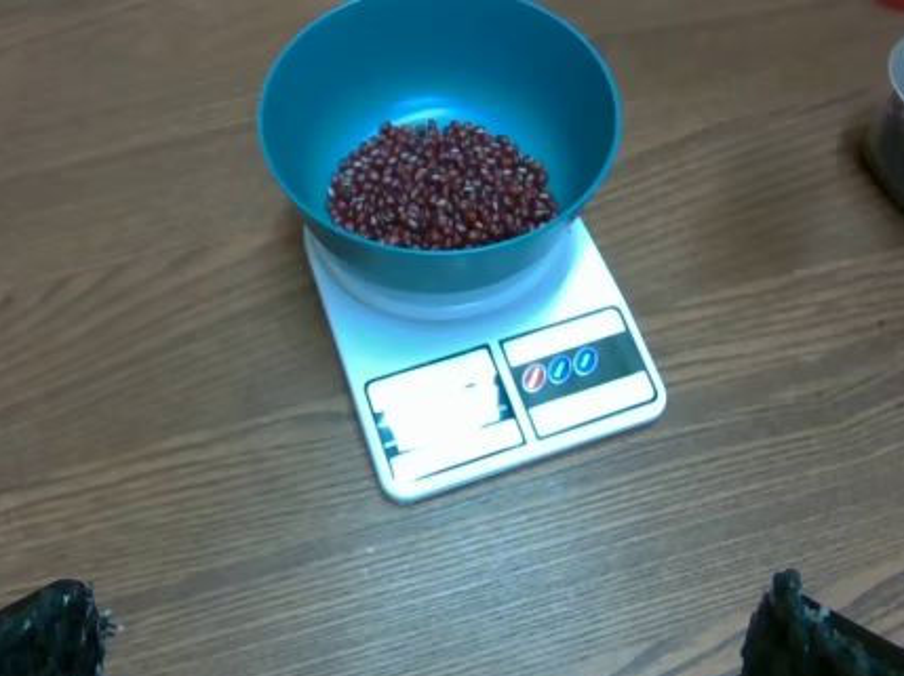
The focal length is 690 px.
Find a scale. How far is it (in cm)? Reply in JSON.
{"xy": [500, 371], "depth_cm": 34.9}
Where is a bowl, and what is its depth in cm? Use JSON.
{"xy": [401, 62], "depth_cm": 37.2}
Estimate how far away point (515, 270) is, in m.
0.323
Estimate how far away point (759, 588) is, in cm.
32.4
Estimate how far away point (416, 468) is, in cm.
33.2
